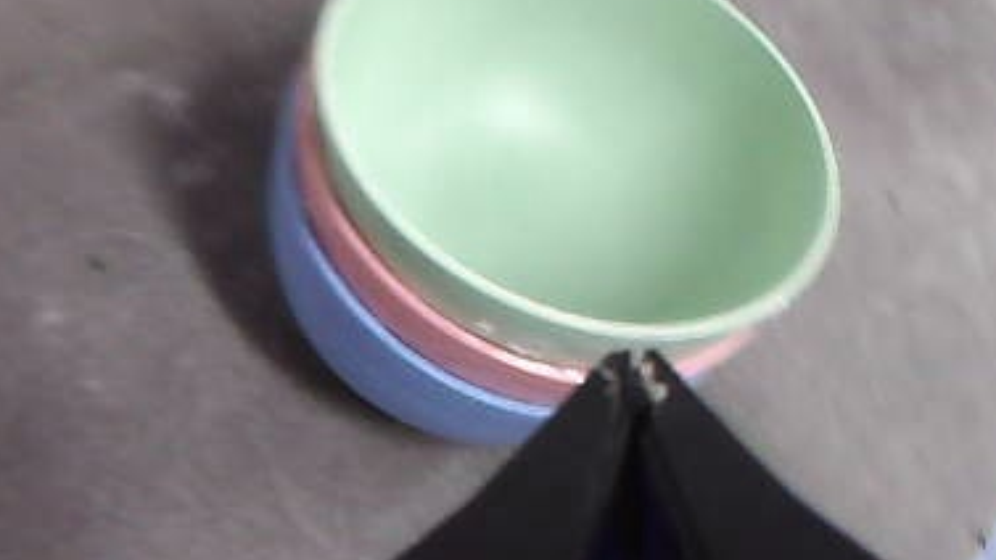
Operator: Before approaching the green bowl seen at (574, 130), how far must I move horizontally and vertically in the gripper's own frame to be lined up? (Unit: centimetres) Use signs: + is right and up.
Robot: -2, -7
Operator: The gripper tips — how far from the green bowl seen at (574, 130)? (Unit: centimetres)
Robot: 28
